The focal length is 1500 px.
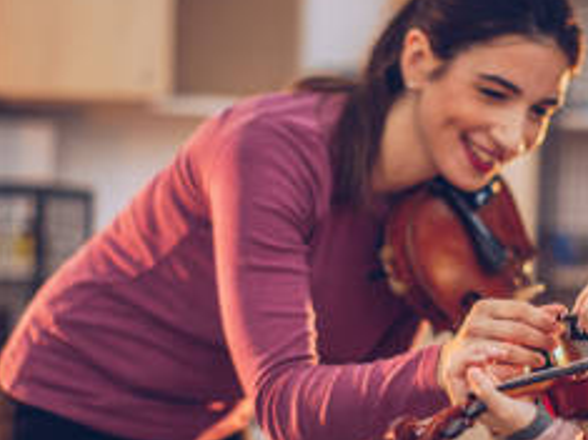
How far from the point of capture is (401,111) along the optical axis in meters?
1.55

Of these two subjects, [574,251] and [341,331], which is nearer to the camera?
[341,331]

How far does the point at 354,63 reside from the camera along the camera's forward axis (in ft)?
13.8

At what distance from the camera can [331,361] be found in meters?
1.64

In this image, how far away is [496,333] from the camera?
122cm

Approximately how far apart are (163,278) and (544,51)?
17.7 inches

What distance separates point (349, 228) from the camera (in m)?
1.56

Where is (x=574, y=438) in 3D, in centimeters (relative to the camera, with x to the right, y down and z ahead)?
(21, 17, 111)

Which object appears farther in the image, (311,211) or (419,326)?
(419,326)

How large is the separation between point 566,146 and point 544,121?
301cm

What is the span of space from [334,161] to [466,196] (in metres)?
0.23

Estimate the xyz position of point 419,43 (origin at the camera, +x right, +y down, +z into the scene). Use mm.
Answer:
(128, -179, 1537)

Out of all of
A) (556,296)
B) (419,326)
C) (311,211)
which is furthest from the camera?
(556,296)

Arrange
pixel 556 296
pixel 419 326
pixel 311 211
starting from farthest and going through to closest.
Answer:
pixel 556 296 > pixel 419 326 > pixel 311 211

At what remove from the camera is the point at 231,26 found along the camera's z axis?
13.7 feet

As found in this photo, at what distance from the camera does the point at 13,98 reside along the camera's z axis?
3.91m

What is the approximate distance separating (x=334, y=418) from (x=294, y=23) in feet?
9.86

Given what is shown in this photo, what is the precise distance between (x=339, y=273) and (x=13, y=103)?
263cm

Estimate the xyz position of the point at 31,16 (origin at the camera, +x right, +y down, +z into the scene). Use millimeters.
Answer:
(-619, -481, 3709)

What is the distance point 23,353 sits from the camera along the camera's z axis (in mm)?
1600

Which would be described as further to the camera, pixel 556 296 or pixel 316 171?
pixel 556 296

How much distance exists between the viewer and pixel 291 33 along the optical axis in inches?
166

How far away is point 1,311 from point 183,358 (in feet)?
4.57
